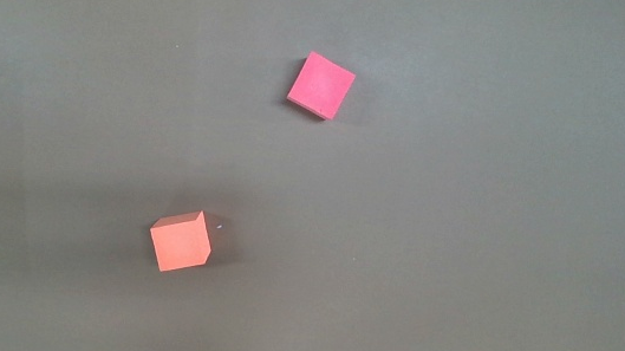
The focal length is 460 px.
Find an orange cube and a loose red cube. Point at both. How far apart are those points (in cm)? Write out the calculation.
Orange cube: at (182, 241), depth ≈ 59.0 cm
Loose red cube: at (323, 85), depth ≈ 54.9 cm
Offset in the image plane ≈ 25.8 cm
Depth offset = 59.0 − 54.9 = 4.1 cm
Distance = √(offset in the image plane² + depth offset²) = √(25.8² + 4.1²) = 26.1 cm
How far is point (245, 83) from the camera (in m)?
0.61
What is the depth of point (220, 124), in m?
0.62
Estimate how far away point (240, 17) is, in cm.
59.0
